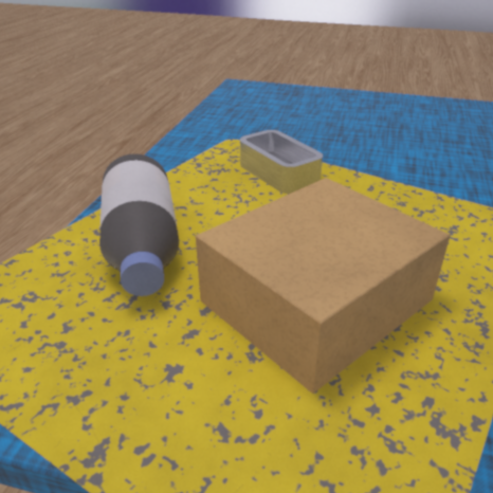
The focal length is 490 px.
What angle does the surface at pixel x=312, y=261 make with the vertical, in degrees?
90°
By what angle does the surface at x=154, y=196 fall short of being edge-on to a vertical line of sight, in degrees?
58°
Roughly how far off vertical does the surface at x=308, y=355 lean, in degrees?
0°
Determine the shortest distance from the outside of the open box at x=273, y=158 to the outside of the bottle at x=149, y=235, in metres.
0.11 m
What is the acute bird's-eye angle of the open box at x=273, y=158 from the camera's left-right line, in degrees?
56°
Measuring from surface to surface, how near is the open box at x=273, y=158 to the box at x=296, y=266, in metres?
0.09 m
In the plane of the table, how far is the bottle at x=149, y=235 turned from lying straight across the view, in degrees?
78°
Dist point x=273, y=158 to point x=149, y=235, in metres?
0.20 m
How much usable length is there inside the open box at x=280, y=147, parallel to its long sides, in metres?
0.08 m
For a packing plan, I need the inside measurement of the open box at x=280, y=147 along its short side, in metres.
0.04 m
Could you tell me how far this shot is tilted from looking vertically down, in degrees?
55°
